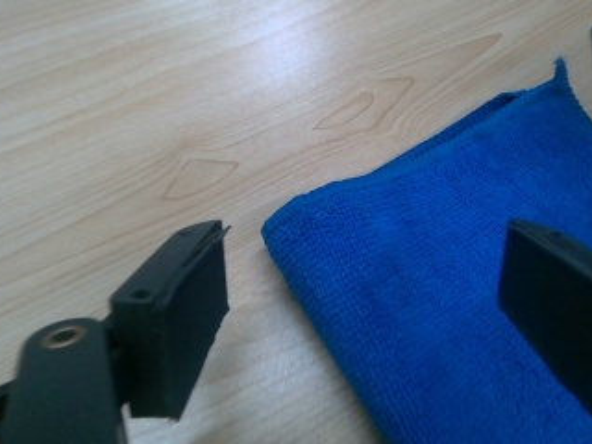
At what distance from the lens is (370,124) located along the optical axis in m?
0.18

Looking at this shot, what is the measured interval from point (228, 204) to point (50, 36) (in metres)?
0.13

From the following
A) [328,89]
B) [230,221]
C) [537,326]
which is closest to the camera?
[537,326]

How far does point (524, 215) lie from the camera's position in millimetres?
149

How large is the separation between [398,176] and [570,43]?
6.30 inches

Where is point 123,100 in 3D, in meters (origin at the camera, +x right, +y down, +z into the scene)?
(-0.074, -0.052, 0.177)

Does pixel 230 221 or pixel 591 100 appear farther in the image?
pixel 591 100

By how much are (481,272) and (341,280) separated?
52mm

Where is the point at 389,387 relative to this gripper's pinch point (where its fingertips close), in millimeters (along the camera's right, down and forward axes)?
(11, 41, 4)

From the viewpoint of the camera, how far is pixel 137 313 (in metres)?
0.06

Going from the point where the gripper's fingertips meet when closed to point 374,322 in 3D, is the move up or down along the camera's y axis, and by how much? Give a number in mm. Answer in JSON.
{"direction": "down", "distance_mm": 24}

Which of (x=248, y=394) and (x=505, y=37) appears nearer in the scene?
(x=248, y=394)

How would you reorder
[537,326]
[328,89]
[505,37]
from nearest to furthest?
[537,326] → [328,89] → [505,37]

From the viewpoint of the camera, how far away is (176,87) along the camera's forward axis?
7.19 inches

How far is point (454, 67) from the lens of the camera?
0.20m

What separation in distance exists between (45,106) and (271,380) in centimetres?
14.6

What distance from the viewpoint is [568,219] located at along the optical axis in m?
0.15

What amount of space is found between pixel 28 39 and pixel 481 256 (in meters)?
0.22

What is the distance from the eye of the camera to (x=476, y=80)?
0.650 ft

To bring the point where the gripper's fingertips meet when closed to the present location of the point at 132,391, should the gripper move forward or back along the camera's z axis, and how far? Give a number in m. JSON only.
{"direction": "back", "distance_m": 0.046}

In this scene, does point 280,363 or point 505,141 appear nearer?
point 280,363

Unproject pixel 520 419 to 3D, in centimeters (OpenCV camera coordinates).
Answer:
(6.7, 5.9, 11.6)

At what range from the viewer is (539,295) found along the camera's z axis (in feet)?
0.27

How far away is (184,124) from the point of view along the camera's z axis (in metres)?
0.17

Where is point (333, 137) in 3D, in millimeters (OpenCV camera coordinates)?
(16, -36, 172)

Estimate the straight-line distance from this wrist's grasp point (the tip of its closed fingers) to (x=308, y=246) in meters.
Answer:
0.02

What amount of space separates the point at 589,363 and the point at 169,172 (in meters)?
0.14
